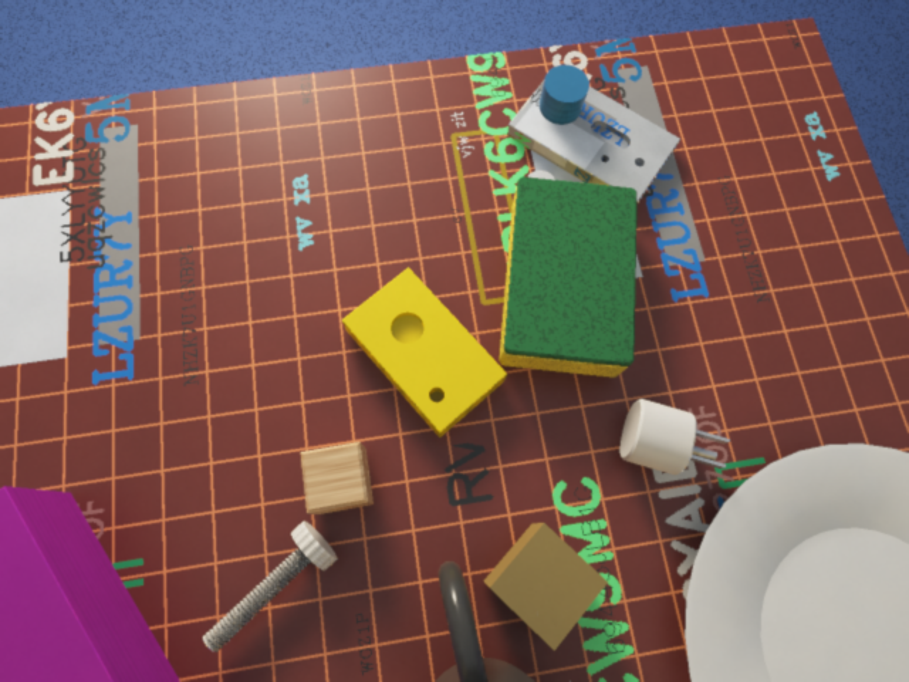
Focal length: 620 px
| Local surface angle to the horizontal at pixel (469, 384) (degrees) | 0 |
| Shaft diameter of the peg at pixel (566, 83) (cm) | 2.6 |
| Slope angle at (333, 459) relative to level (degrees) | 0 |
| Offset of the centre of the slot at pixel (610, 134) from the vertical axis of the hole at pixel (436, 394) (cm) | 18.9 |
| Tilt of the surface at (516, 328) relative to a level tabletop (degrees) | 0 |
